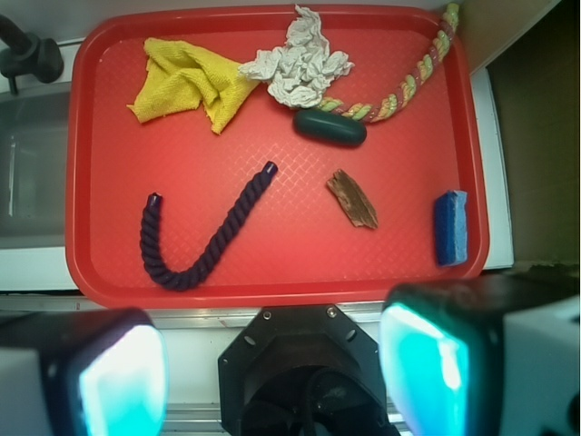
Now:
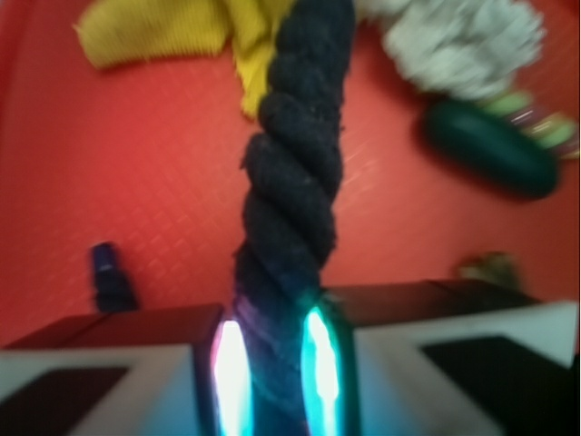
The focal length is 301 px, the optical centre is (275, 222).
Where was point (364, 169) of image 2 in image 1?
[274, 148]
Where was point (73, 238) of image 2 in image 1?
[139, 206]
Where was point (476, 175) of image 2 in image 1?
[327, 141]
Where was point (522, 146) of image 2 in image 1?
[340, 122]
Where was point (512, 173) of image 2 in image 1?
[339, 135]
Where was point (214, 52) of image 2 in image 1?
[195, 108]
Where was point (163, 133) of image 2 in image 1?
[178, 148]
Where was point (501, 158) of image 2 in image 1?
[331, 130]
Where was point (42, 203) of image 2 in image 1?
[120, 192]
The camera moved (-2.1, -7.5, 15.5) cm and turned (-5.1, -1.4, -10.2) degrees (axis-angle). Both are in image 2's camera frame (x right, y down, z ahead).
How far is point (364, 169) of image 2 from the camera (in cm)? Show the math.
In image 1: (274, 148)
Lens distortion: small
Corrected for the turn = (274, 148) rotated by (5.1, 1.4, 10.2) degrees = (297, 121)
Shift in x = 297 - 364 = -67 px
Pixels from centre = 297 - 275 = 22 px
Depth = (focal length * move right - pixels from centre * move ahead) / shift = (301 * (-2.1) - 22 * 15.5) / (-67) = (-632.1 - 341) / (-67) = -973.1 / (-67) = 14.5 cm
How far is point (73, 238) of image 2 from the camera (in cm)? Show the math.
In image 1: (139, 206)
Lens distortion: too large to triangulate
Depth by eye ≈ 14.8 cm
